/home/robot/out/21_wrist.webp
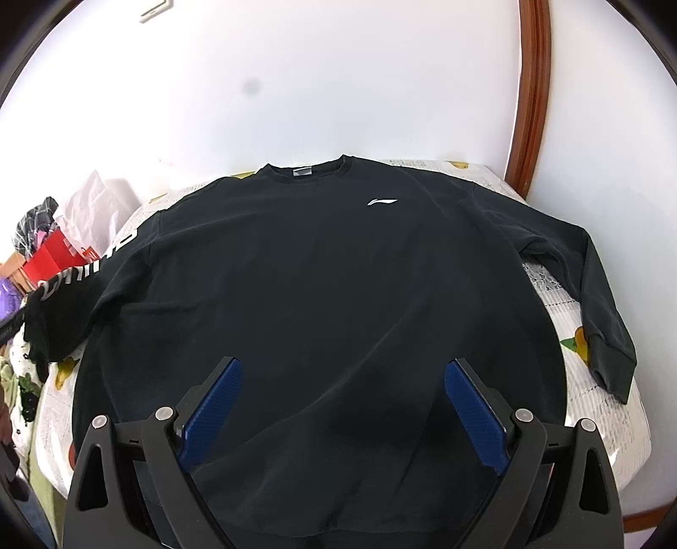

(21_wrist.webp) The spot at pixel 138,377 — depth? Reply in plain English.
The estimated depth of the spot at pixel 138,377 from the camera is 188 mm.

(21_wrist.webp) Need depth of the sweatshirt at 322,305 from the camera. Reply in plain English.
The range from the camera to the sweatshirt at 322,305 is 248 mm.

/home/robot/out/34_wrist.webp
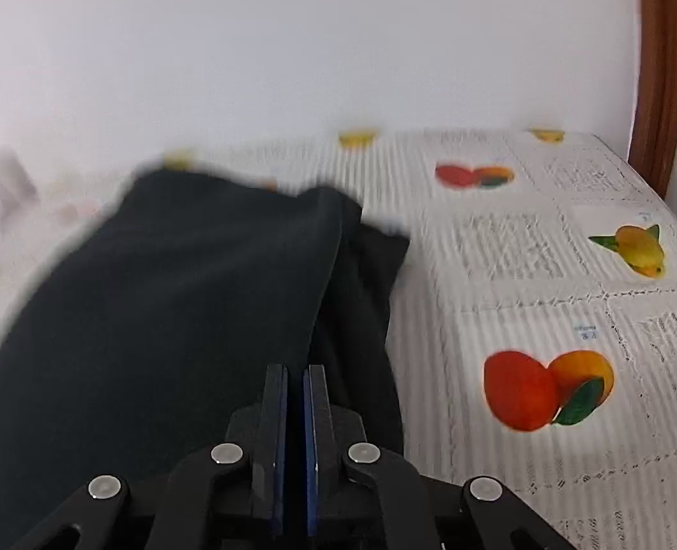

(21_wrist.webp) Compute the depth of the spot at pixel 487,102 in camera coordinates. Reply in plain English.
Relative to the camera, the spot at pixel 487,102 sits at a depth of 390 mm.

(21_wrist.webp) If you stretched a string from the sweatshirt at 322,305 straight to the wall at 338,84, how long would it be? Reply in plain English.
The actual distance between the sweatshirt at 322,305 and the wall at 338,84 is close to 439 mm.

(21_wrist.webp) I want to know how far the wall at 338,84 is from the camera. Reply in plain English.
The depth at the wall at 338,84 is 401 mm.

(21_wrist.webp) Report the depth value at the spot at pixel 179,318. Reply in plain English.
The spot at pixel 179,318 lies at roughly 239 mm from the camera.

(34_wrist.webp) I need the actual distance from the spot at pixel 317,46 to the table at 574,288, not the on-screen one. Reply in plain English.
The actual distance between the spot at pixel 317,46 and the table at 574,288 is close to 370 mm.

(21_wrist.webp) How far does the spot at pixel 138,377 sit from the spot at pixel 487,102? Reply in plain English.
distance from the spot at pixel 487,102 to the spot at pixel 138,377 is roughly 735 mm

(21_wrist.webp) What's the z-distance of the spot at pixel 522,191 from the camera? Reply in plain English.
The z-distance from the camera to the spot at pixel 522,191 is 496 mm.

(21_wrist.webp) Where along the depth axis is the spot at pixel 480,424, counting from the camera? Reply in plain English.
The spot at pixel 480,424 has a depth from the camera of 74 mm.

